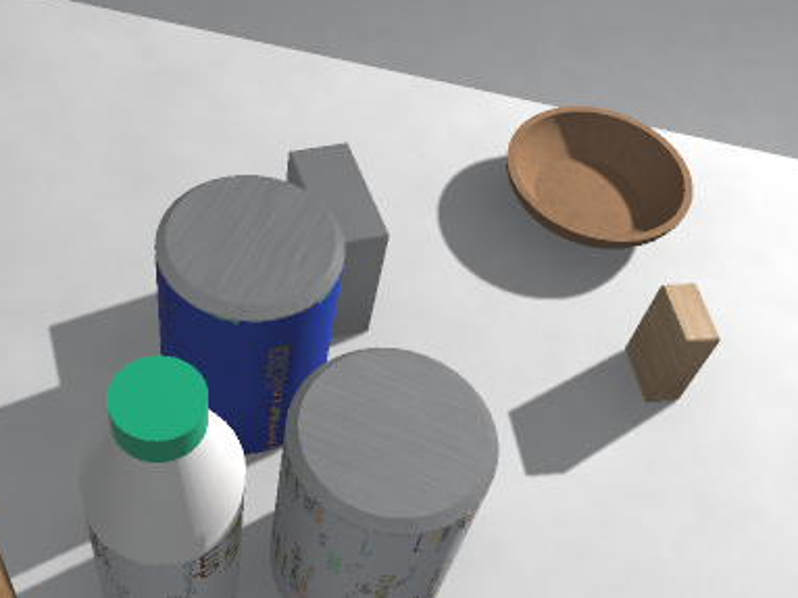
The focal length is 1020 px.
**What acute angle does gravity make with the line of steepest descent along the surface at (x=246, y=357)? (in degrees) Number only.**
0

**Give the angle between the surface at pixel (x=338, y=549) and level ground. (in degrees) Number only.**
90

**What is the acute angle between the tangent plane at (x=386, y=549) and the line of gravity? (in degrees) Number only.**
0

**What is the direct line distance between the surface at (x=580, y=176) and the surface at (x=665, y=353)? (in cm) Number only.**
14.4

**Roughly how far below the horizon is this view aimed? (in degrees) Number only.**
51

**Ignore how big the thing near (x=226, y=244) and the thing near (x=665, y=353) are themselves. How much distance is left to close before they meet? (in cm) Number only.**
15.7

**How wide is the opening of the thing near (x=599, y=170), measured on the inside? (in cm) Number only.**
9.2

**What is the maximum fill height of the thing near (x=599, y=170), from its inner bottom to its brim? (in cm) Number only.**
2.1

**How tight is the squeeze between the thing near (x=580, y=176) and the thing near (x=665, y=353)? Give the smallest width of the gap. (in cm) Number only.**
4.8

